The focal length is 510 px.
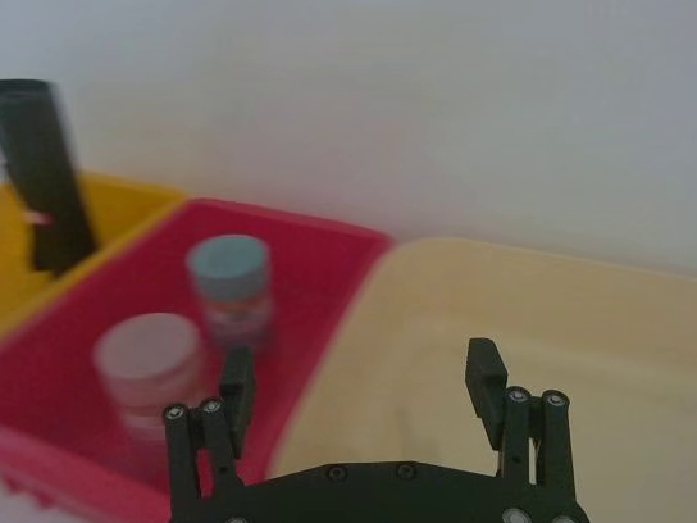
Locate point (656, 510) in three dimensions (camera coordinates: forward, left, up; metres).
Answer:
(0.273, -0.167, -0.135)

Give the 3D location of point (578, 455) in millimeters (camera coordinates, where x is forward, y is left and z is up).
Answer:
(299, -136, -115)

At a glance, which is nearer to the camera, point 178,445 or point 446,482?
point 446,482

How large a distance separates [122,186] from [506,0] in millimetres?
330

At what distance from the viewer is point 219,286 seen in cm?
30.6

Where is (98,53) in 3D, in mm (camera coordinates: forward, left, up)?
(418, 211, 176)

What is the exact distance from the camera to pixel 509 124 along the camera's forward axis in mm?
339

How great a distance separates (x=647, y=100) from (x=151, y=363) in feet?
1.033

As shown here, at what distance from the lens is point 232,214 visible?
0.395m

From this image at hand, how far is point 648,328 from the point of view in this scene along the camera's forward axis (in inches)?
13.15

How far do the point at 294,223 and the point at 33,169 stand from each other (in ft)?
0.609

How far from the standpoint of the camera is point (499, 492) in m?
0.109

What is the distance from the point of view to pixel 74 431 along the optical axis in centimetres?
30.2

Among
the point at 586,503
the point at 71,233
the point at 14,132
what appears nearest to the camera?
the point at 586,503

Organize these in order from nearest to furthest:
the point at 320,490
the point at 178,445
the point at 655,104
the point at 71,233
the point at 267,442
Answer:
the point at 320,490, the point at 178,445, the point at 267,442, the point at 655,104, the point at 71,233

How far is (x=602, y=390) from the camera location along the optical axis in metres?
0.336

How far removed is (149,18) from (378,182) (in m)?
0.219

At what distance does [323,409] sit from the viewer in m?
0.253

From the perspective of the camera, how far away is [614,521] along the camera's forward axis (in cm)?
26.8

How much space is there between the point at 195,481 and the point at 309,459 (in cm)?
11.8

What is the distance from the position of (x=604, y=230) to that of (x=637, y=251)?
0.091ft

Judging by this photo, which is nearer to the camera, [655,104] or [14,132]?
[655,104]

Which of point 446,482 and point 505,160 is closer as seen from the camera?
point 446,482
